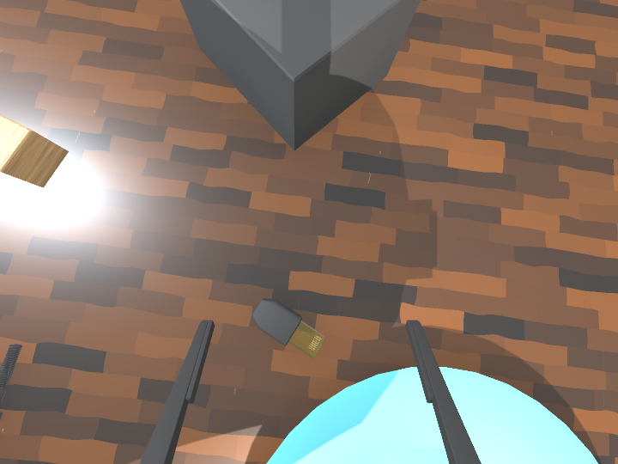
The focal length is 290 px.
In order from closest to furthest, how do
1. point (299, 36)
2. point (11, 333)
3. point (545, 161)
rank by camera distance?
point (299, 36), point (11, 333), point (545, 161)

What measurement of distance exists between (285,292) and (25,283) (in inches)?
5.35

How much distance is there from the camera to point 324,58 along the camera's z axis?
0.113 m

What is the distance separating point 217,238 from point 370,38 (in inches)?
4.82

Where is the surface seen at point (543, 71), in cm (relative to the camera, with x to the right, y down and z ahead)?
(15.4, -10.5, 18.8)

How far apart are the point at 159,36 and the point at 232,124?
2.95 inches

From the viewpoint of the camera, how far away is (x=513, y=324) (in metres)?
0.159

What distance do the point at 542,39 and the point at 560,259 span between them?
147 millimetres

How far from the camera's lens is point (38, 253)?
153 mm

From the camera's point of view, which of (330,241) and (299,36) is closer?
(299,36)

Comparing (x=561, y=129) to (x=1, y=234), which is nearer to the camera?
(x=1, y=234)

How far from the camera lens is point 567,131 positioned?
7.15 inches

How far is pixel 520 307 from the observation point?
0.161 metres

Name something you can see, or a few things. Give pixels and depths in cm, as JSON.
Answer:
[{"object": "box", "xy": [300, 53], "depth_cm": 11.3}, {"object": "plug", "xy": [287, 326], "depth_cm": 14.0}, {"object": "block", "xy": [27, 154], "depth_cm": 14.3}]

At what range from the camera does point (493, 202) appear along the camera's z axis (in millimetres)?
171

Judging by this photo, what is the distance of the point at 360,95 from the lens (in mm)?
175

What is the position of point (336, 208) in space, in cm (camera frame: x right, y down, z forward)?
(1.6, -1.4, 16.6)

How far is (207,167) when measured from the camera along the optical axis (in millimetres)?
166
